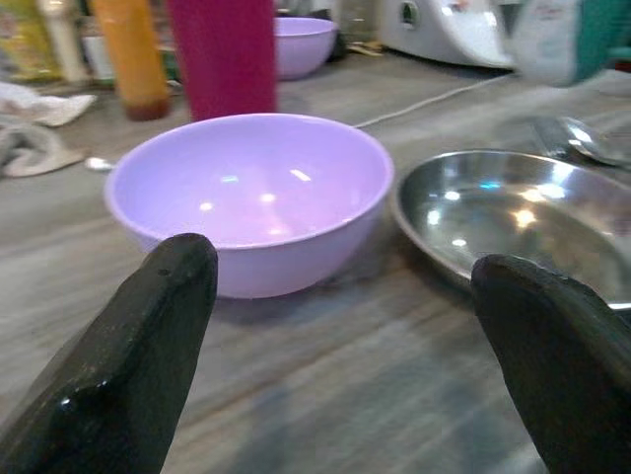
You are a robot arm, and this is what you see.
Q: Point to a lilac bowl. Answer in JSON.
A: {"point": [247, 193]}
